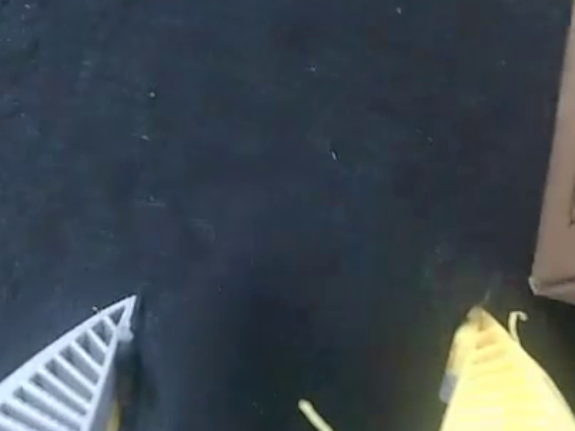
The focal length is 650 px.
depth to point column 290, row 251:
17.1 centimetres.
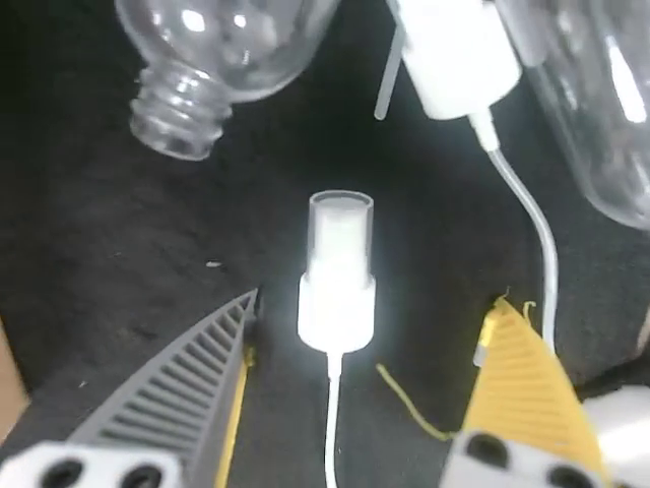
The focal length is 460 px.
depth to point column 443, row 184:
13.8 centimetres.
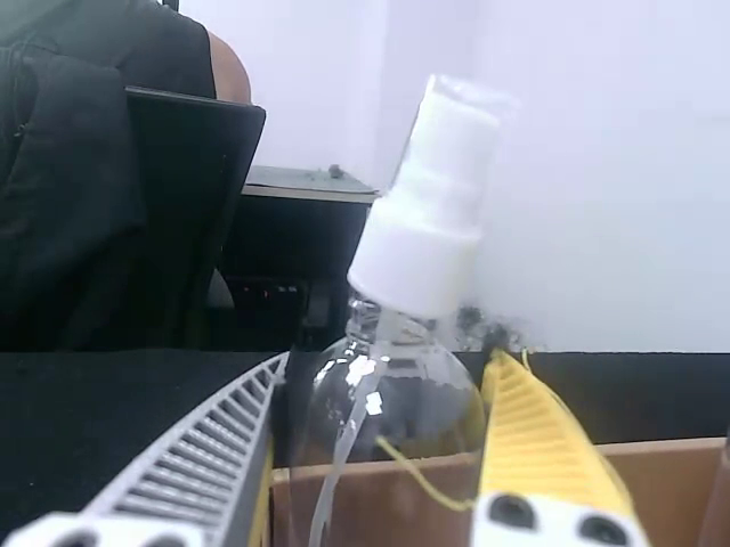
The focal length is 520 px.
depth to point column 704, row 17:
69.2 centimetres.
